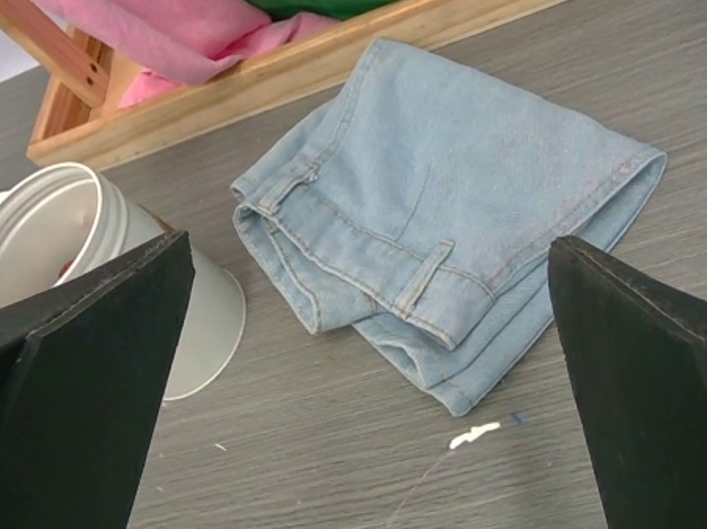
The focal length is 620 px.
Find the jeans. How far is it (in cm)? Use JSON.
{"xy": [401, 217], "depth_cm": 43.1}
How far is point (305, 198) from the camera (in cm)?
43.9
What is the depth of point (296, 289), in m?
0.427
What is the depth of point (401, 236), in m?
0.422
